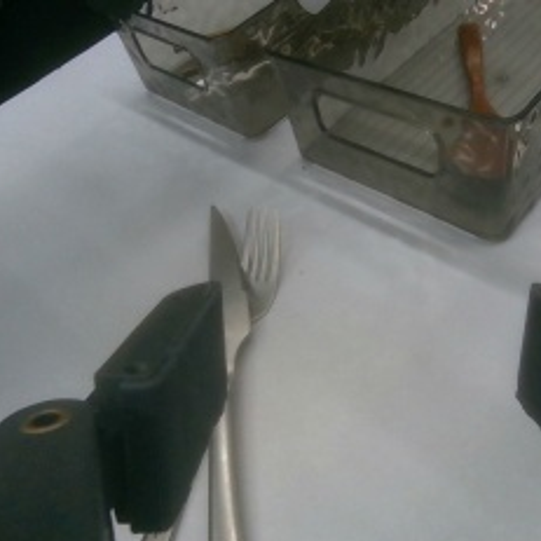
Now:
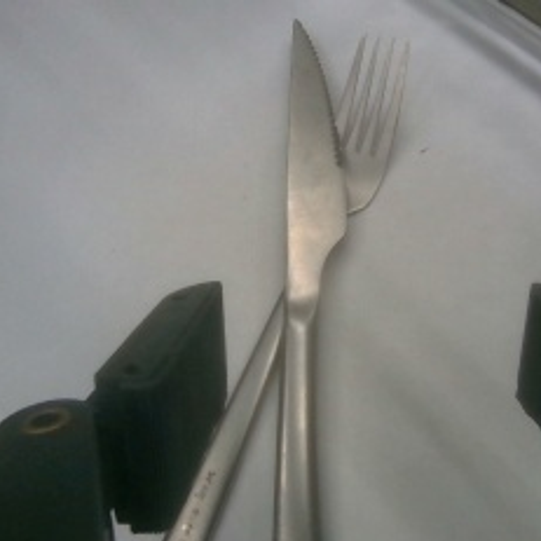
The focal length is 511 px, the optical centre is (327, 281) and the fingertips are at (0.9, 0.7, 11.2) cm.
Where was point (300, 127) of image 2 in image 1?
[216, 270]
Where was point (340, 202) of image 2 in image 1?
[246, 313]
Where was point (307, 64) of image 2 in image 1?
[218, 231]
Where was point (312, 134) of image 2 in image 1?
[226, 272]
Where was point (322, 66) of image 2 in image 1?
[230, 232]
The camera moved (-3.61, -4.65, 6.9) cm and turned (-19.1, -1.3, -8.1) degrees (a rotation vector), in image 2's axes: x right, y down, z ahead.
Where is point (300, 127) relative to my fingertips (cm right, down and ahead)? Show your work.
Same point in image 1: (216, 270)
Lens distortion: small
Corrected for the turn = (216, 270) rotated by (19.1, 1.3, 8.1) degrees = (236, 76)
Parallax in x = 236 - 300 = -64 px
Pixels from centre = 236 - 327 = -91 px
Depth = (focal length * move right - pixels from centre * move ahead) / parallax = (511 * (-3.61) - (-91) * 6.9) / (-64) = (-1844.71 - (-627.9)) / (-64) = -1216.81 / (-64) = 19.0 cm
Right of the camera = (x - centre x) * depth / focal length = (300 - 327) * 19.0 / 511 = -1.0 cm
Down from the camera = (y - centre y) * depth / focal length = (127 - 281) * 19.0 / 511 = -5.7 cm
From the fingertips = (right, down, depth) - fingertips = (-1.0, -5.7, 19.0) - (0.9, 0.7, 11.2) = (-1.9, -6.4, 7.8) cm
Between the fingers? no
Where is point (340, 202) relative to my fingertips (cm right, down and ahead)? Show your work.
Same point in image 1: (246, 313)
Lens distortion: small
Corrected for the turn = (246, 313) rotated by (19.1, 1.3, 8.1) degrees = (264, 128)
Parallax in x = 264 - 340 = -76 px
Pixels from centre = 264 - 327 = -63 px
Depth = (focal length * move right - pixels from centre * move ahead) / parallax = (511 * (-3.61) - (-63) * 6.9) / (-76) = (-1844.71 - (-434.7)) / (-76) = -1410.01 / (-76) = 18.6 cm
Right of the camera = (x - centre x) * depth / focal length = (340 - 327) * 18.6 / 511 = 0.5 cm
Down from the camera = (y - centre y) * depth / focal length = (202 - 281) * 18.6 / 511 = -2.9 cm
From the fingertips = (right, down, depth) - fingertips = (0.5, -2.9, 18.6) - (0.9, 0.7, 11.2) = (-0.4, -3.6, 7.4) cm
Between the fingers? no
